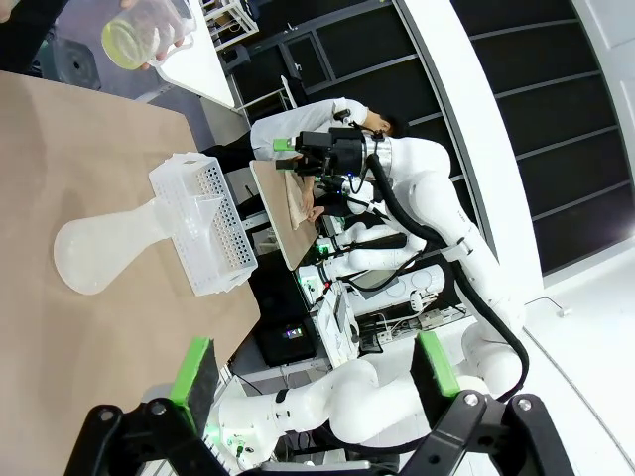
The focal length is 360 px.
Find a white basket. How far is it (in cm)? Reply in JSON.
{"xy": [212, 247], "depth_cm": 82.6}
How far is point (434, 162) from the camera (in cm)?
66.3
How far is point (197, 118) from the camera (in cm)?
320.7
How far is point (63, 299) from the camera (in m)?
0.368
